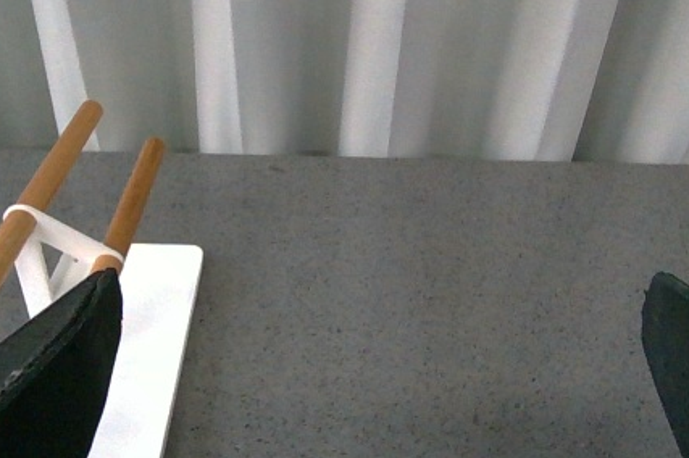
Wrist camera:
Q: The white board at [149, 371]: how do the jaws need to move on all three axes to get there? A rough figure will do. Use a full sentence.
A: To bring the fingertips to the white board at [149, 371], the gripper must move 116 millimetres left, 251 millimetres down and 212 millimetres forward.
